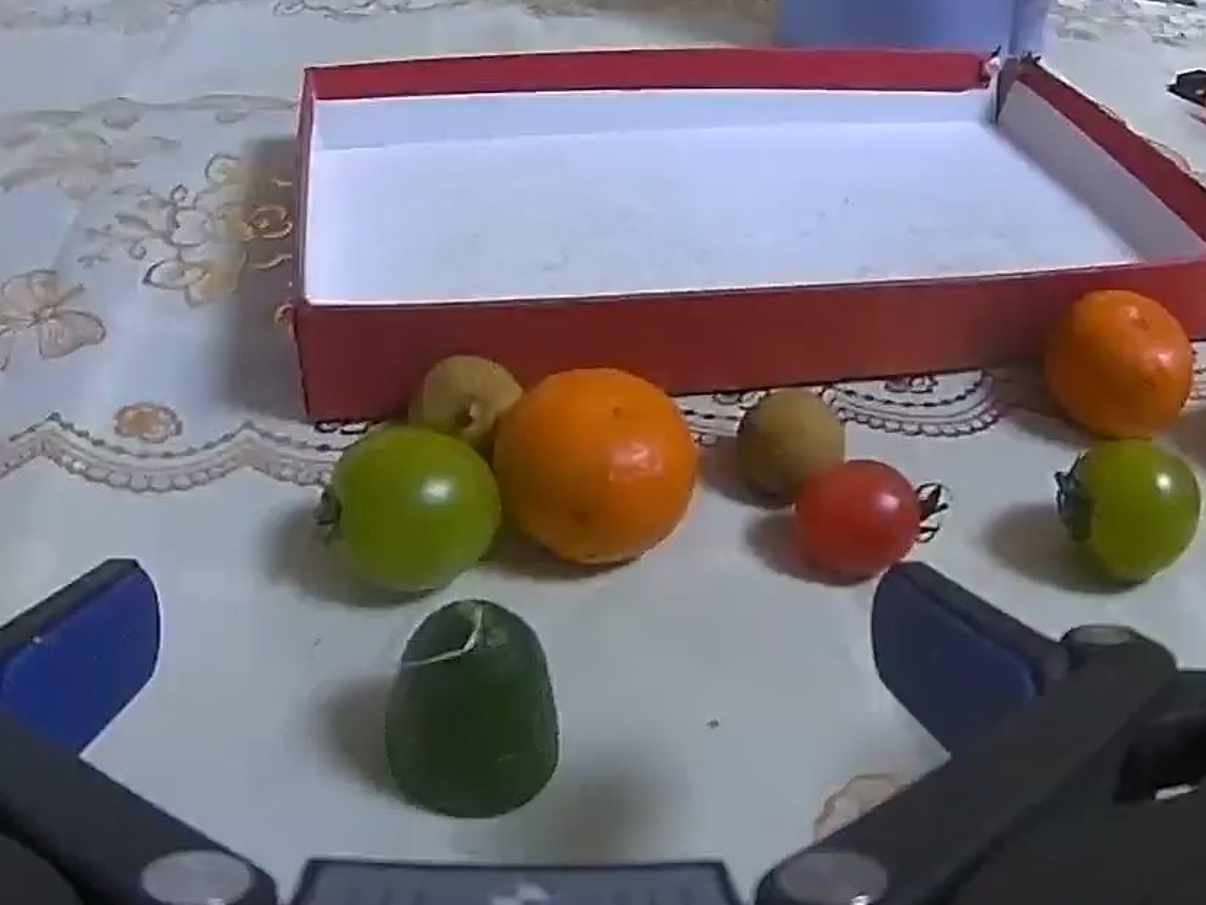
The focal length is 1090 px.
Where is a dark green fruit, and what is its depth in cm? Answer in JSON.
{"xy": [471, 708], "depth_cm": 16.5}
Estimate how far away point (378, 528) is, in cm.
21.2
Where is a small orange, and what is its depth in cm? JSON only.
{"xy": [592, 459], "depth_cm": 21.9}
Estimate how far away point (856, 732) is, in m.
0.188
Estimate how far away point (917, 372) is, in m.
0.297
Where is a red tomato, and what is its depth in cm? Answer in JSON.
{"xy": [858, 512], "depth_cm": 22.1}
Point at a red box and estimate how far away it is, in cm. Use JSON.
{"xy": [673, 217], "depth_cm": 37.5}
